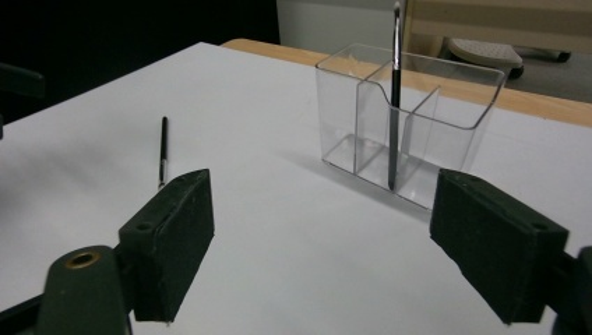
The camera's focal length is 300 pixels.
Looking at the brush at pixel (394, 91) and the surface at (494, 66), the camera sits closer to the brush at pixel (394, 91).
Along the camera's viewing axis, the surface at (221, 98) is 436 millimeters out.
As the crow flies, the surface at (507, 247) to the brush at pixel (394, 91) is 203 millimeters.
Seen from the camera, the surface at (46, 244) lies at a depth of 262 millimeters.
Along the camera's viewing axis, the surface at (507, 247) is 68 millimeters out.
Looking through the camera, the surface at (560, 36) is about 1070 millimeters away.
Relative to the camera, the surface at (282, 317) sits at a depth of 197 millimeters.
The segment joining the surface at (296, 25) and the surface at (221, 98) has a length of 1437 millimeters.
